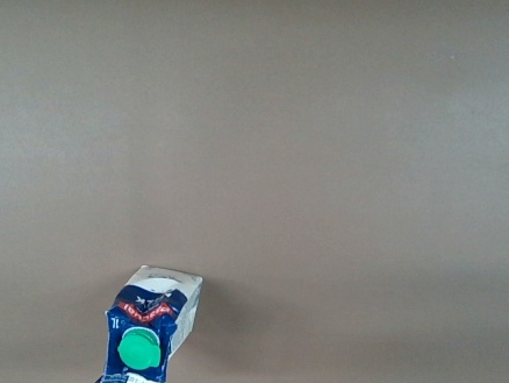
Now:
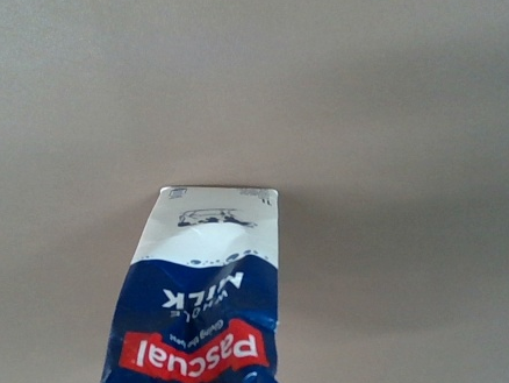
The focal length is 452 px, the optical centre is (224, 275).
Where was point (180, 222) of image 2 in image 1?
[149, 276]
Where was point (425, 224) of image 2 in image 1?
[277, 309]
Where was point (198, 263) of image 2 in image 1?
[153, 290]
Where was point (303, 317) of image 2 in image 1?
[208, 355]
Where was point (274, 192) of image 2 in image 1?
[200, 278]
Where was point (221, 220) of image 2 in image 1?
[168, 278]
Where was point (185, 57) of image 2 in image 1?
[167, 206]
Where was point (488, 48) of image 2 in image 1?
[306, 228]
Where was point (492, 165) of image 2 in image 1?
[310, 283]
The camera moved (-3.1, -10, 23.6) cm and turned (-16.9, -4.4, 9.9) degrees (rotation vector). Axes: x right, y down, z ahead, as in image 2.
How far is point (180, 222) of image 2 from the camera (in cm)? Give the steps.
Same point in image 1: (149, 276)
Lens distortion: small
With the camera's turn undone = (149, 276) rotated by (16.9, 4.4, -9.9) degrees = (172, 151)
Parallax in y = 151 - 222 = -71 px
Pixels from centre = 151 - 275 = -124 px
Depth = (focal length · move down - pixels from centre · move ahead) / parallax = (452 · (-10) - (-124) · 23.6) / (-71) = (-4520 - (-2926.4)) / (-71) = -1593.6 / (-71) = 22.4 cm
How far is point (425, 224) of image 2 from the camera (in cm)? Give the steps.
Same point in image 1: (277, 309)
Lens distortion: small
With the camera's turn undone = (277, 309) rotated by (16.9, 4.4, -9.9) degrees = (308, 161)
Parallax in x = 308 - 425 = -117 px
Pixels from centre = 308 - 224 = 84 px
Depth = (focal length · move right - pixels from centre · move ahead) / parallax = (452 · (-3.1) - 84 · 23.6) / (-117) = (-1401.2 - 1982.4) / (-117) = -3383.6 / (-117) = 28.9 cm
